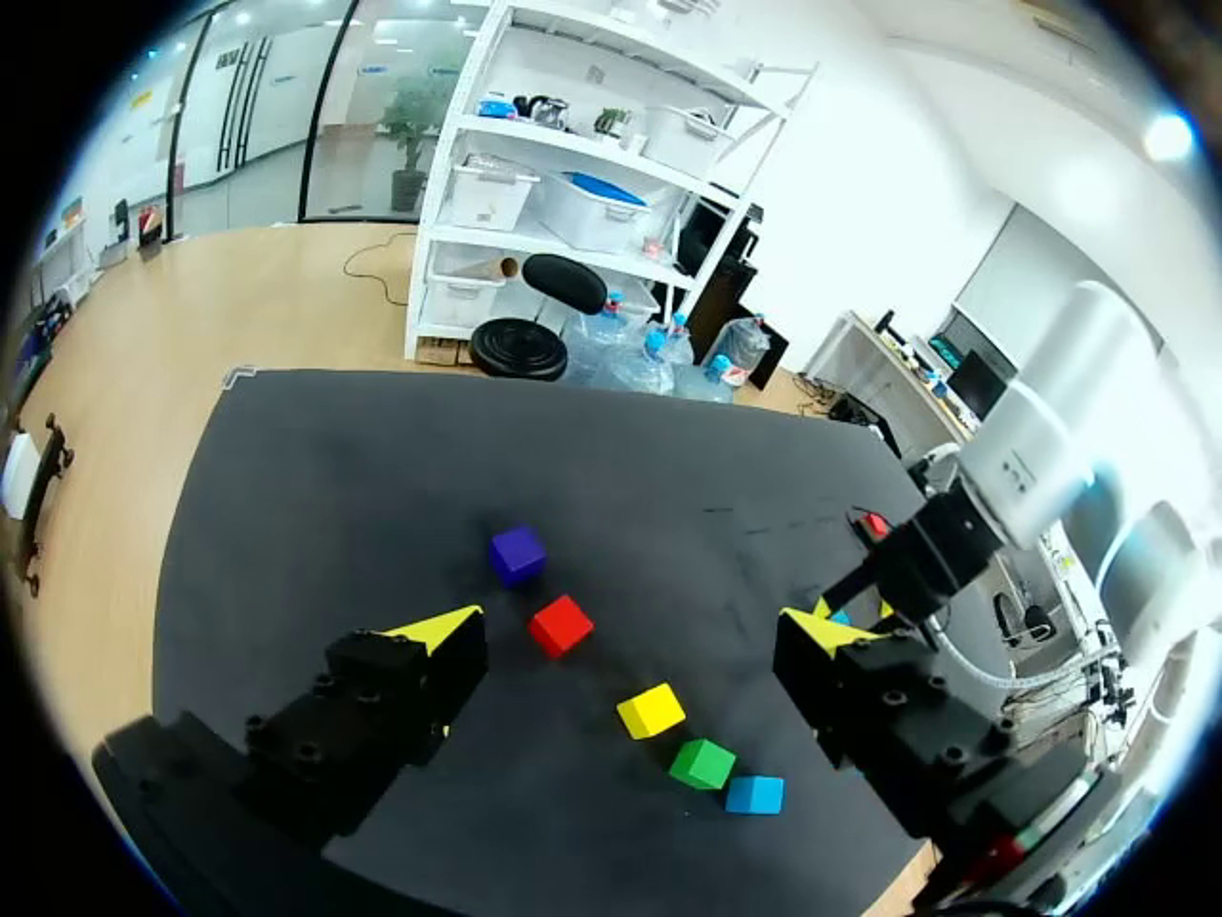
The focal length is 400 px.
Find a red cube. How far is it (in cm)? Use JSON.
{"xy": [562, 625], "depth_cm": 24.8}
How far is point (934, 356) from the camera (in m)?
2.390
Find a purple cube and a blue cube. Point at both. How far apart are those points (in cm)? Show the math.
Purple cube: at (516, 553), depth ~ 27.0 cm
Blue cube: at (753, 793), depth ~ 20.3 cm
Gap across the image ~ 23.7 cm
Depth gap = 27.0 - 20.3 = 6.7 cm
Total distance = sqrt(gap across the image**2 + depth gap**2) = sqrt(23.7**2 + 6.7**2) = 24.6 cm
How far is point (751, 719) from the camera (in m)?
0.274
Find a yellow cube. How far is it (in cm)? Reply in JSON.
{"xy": [652, 711], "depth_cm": 22.8}
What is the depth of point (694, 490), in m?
0.432
